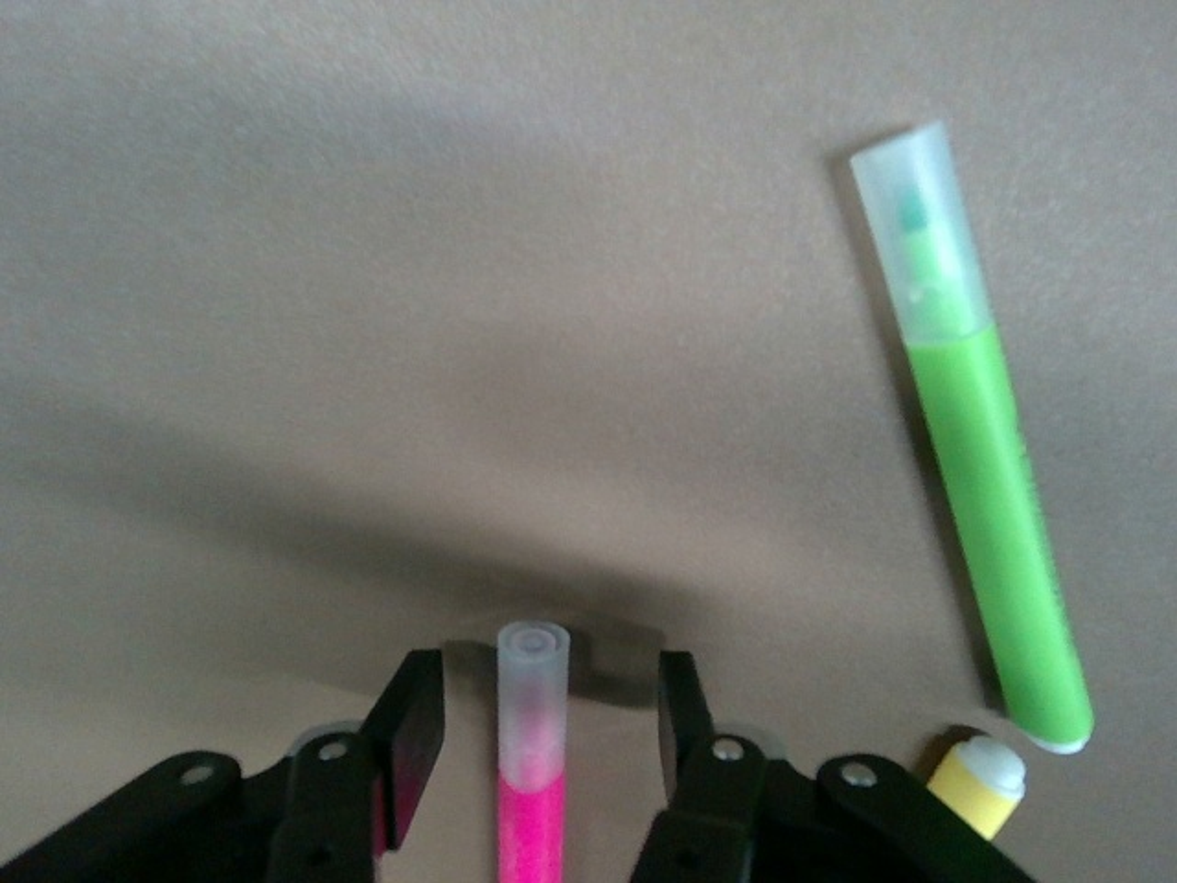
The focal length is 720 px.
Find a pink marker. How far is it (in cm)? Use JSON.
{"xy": [534, 648], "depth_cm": 15.2}
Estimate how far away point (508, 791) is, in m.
0.161
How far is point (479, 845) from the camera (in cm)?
18.1
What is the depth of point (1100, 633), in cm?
15.2
